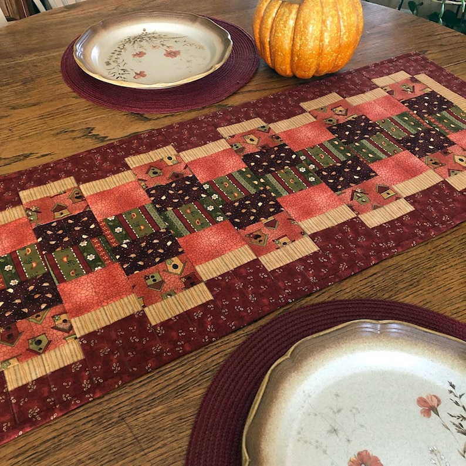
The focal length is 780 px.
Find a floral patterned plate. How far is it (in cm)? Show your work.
Location: (153, 49)
Edge pixels: (73, 53), (232, 44)
Span in pixels = √((232 - 73)² + (53 - 44)²) = 159 px
Physical span ≈ 29.6 cm
Depth = focal length × physical span / span in pixels = 780 × 29.6 / 159 = 145.2 cm
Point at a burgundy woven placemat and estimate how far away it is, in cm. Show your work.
Location: (177, 94)
Edge pixels: (78, 94), (256, 67)
Span in pixels = √((256 - 78)² + (94 - 67)²) = 180 px
Physical span ≈ 32.3 cm
Depth = focal length × physical span / span in pixels = 780 × 32.3 / 180 = 140.0 cm
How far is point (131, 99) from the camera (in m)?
1.387
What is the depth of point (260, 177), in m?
1.245
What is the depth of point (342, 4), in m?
1.340
